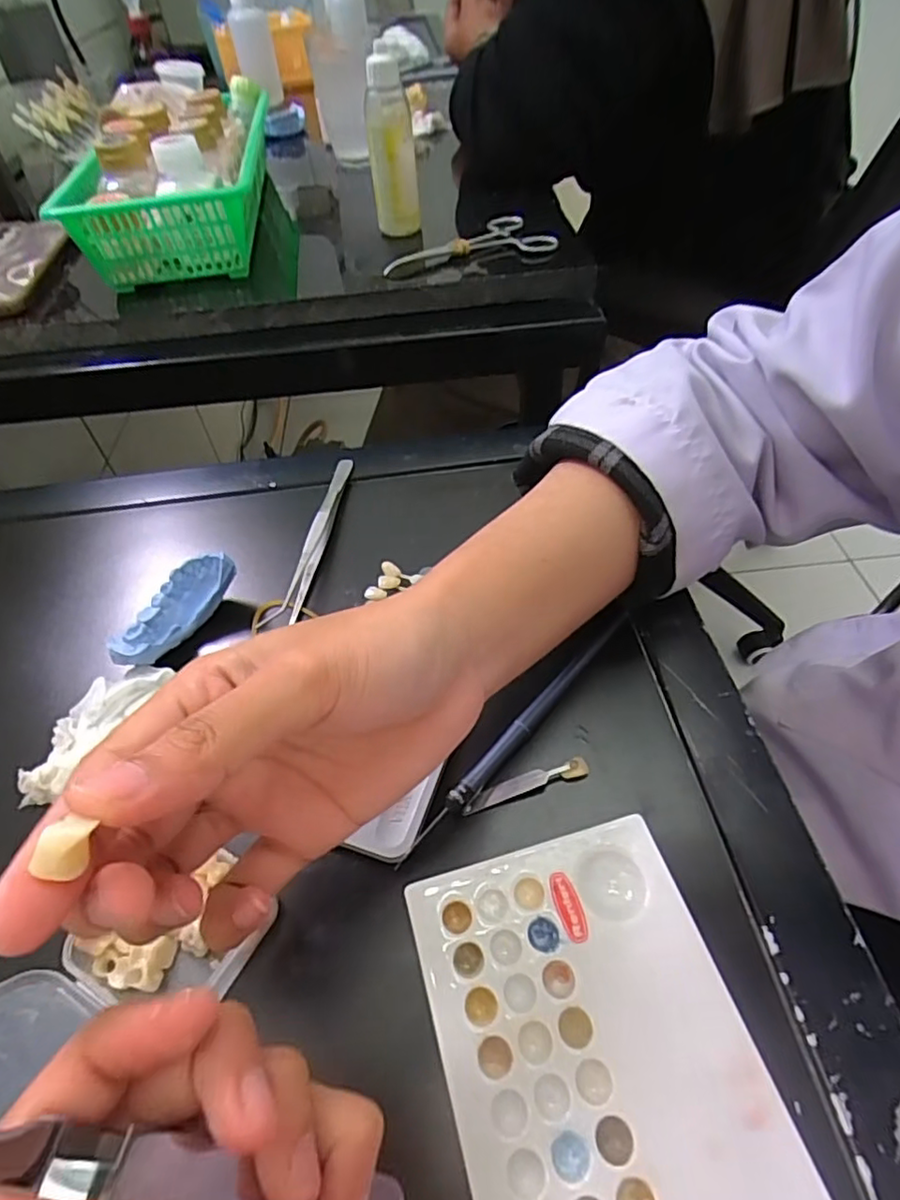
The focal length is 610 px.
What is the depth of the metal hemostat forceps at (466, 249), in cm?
44.9
